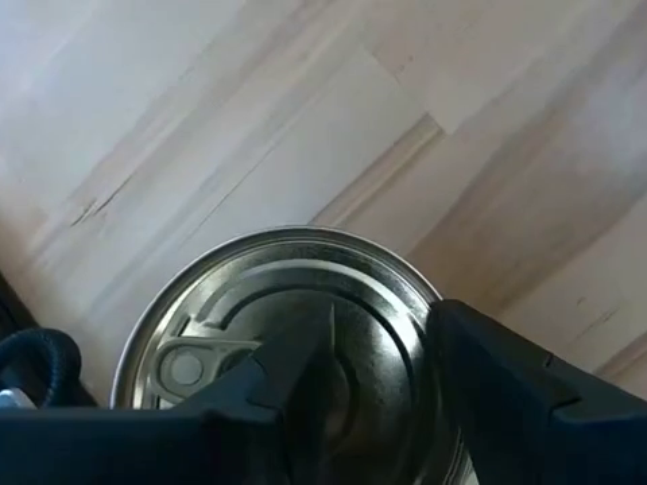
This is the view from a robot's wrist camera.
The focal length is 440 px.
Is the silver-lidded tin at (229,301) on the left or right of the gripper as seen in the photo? left
